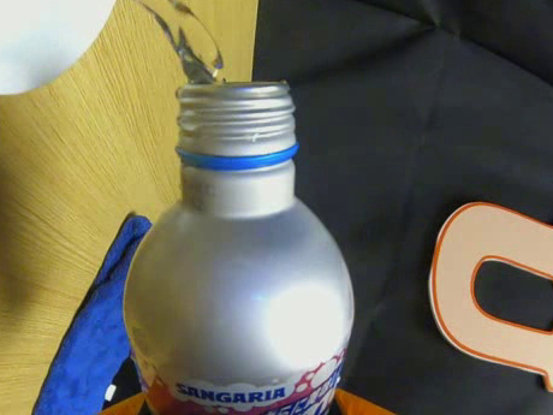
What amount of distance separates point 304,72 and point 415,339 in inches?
19.61

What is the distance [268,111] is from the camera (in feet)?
0.234

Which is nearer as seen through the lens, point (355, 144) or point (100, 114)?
point (100, 114)

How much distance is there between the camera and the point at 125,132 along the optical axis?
0.318 meters

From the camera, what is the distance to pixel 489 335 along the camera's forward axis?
1.388ft

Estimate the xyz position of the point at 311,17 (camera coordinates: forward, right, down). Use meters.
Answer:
(0.617, 0.072, -0.389)

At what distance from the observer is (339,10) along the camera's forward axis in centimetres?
61.3

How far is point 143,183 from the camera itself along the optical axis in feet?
1.286

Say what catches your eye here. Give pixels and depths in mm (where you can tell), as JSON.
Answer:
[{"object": "teacup", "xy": [9, 10]}, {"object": "bottle", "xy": [238, 297], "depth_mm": 71}]

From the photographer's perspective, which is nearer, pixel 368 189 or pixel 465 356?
pixel 465 356

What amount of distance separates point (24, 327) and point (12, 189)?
13.1 cm

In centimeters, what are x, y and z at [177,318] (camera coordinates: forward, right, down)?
(7.1, -1.9, 2.5)

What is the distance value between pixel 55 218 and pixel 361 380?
0.373 metres

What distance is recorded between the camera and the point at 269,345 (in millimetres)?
71

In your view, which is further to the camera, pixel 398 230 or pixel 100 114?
pixel 398 230

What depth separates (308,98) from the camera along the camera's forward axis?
1.985 feet

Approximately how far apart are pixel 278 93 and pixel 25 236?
0.722ft

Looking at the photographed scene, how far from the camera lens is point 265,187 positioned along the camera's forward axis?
3.00 inches
